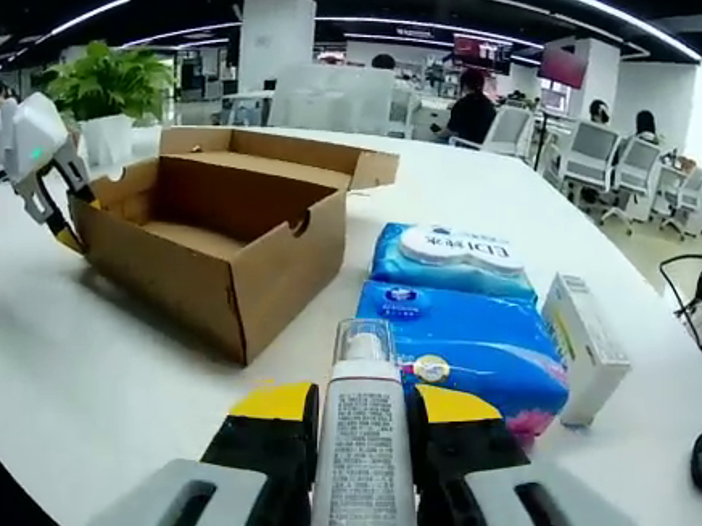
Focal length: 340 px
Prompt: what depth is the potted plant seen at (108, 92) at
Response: That's 57.5 cm.

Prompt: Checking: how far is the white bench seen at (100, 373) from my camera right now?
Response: About 19.9 cm from the camera.

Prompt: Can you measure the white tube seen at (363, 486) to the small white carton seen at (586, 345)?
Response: Somewhere around 19.0 cm.

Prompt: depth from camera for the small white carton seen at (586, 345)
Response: Its depth is about 18.4 cm.

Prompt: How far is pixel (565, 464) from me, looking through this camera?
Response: Looks like 16.3 cm.

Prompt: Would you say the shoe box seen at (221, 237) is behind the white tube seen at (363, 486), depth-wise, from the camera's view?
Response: yes

